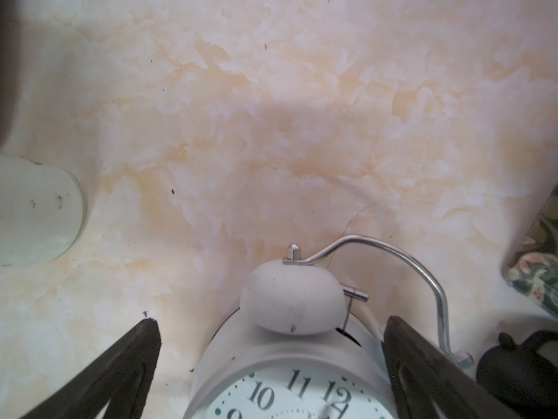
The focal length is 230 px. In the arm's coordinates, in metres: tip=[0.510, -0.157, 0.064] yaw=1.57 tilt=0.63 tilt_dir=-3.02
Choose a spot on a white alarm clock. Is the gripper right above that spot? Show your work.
White alarm clock: at (291, 384)
Spot straight below the gripper: (273, 302)
Gap right in the picture ≈ 0.009 m
Gap up in the picture ≈ -0.015 m
Picture right, in the arm's axes = (cos(yaw), sin(yaw)) = (cos(1.57), sin(1.57)) = (0.001, 1.000)
Picture up, in the arm's axes = (-sin(yaw), cos(yaw)) = (-1.000, 0.001)
Move = gap right × picture right + gap up × picture up = 0.009 × (0.001, 1.000) + (-0.015) × (-1.000, 0.001) = (0.015, 0.009) m
Target = tip + move = (0.510, -0.157) + (0.015, 0.009) = (0.525, -0.148) m
Distance to move = √(0.015² + 0.009²) = 0.017 m
Lined up (within 0.02 m)? 0.017 < 0.02, so yes
